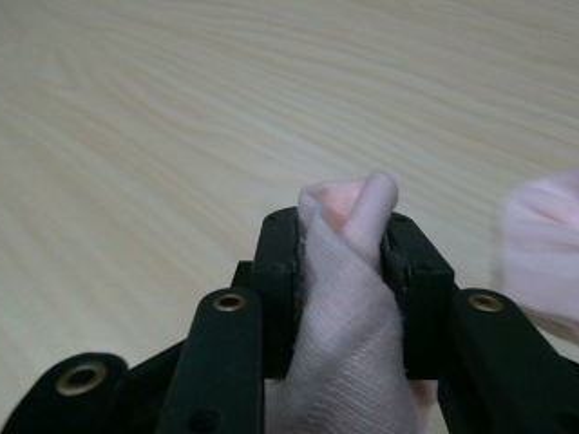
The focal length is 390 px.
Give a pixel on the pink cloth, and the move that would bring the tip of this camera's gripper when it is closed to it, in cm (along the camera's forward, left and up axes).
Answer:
(342,292), offset (-3.3, 0.1, -0.9)

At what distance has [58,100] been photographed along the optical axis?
306 millimetres

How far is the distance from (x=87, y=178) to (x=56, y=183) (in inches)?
0.88

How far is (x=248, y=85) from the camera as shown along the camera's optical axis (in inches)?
10.58

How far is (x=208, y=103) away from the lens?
0.877 feet

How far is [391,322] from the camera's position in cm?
7.7

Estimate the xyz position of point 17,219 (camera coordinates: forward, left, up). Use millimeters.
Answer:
(252, 172, -2)

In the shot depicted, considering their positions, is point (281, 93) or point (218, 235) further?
point (281, 93)

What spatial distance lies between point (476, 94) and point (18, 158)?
1.008ft

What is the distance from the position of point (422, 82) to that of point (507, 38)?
0.208ft

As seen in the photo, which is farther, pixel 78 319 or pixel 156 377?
pixel 78 319

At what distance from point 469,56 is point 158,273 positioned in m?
0.226

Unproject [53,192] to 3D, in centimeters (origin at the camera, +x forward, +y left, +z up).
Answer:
(25.7, 15.2, 1.6)

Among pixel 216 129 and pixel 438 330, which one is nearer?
pixel 438 330

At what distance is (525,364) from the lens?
2.16 inches

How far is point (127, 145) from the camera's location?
0.264 m

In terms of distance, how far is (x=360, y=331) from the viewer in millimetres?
74

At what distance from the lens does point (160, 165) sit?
0.818ft
